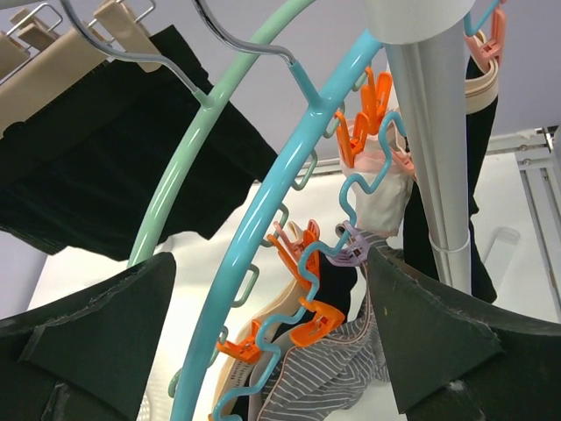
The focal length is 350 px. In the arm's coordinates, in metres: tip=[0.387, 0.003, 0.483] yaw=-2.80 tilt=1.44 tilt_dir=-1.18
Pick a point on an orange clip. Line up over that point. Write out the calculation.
Orange clip: pixel (330, 317)
Where the gripper would land: (270, 257)
Gap right in the picture ≈ -0.005 m, ignoring height (the point only appears right of the landing spot because of the viewpoint)
Gap up in the picture ≈ 0.006 m, ignoring height (the point only appears below the landing spot because of the viewpoint)
Picture right, in the arm's axes = (cos(yaw), sin(yaw)) = (cos(-2.80), sin(-2.80)) = (-0.942, -0.335)
Picture up, in the arm's axes = (-sin(yaw), cos(yaw)) = (0.335, -0.942)
Move = gap right × picture right + gap up × picture up = -0.005 × (-0.942, -0.335) + 0.006 × (0.335, -0.942) = (0.007, -0.004) m
New position = tip + move = (0.387, 0.003) + (0.007, -0.004) = (0.394, -0.001) m
Length of the move = √(0.007² + (-0.004)²) = 0.008 m
Lined up before moving (within 0.02 m)? 0.008 < 0.02, so yes
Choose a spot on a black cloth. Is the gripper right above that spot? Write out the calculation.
Black cloth: pixel (82, 166)
Where the gripper would land: (270, 257)
Gap right in the picture ≈ -0.225 m
Gap up in the picture ≈ 0.158 m
Picture right, in the arm's axes = (cos(yaw), sin(yaw)) = (cos(-2.80), sin(-2.80)) = (-0.942, -0.335)
Picture up, in the arm's axes = (-sin(yaw), cos(yaw)) = (0.335, -0.942)
Move = gap right × picture right + gap up × picture up = -0.225 × (-0.942, -0.335) + 0.158 × (0.335, -0.942) = (0.265, -0.073) m
New position = tip + move = (0.387, 0.003) + (0.265, -0.073) = (0.652, -0.070) m
Length of the move = √(0.265² + (-0.073)²) = 0.275 m
Lined up (within 0.02 m)? 0.275 ≥ 0.02, so no
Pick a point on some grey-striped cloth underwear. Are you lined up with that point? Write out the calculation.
Grey-striped cloth underwear: pixel (320, 379)
Where the gripper would land: (270, 257)
Gap right in the picture ≈ -0.038 m, ignoring height (the point only appears right of the landing spot because of the viewpoint)
Gap up in the picture ≈ -0.026 m
Picture right, in the arm's axes = (cos(yaw), sin(yaw)) = (cos(-2.80), sin(-2.80)) = (-0.942, -0.335)
Picture up, in the arm's axes = (-sin(yaw), cos(yaw)) = (0.335, -0.942)
Move = gap right × picture right + gap up × picture up = -0.038 × (-0.942, -0.335) + (-0.026) × (0.335, -0.942) = (0.027, 0.037) m
New position = tip + move = (0.387, 0.003) + (0.027, 0.037) = (0.414, 0.040) m
Length of the move = √(0.027² + 0.037²) = 0.046 m
Lined up (within 0.02 m)? 0.046 ≥ 0.02, so no
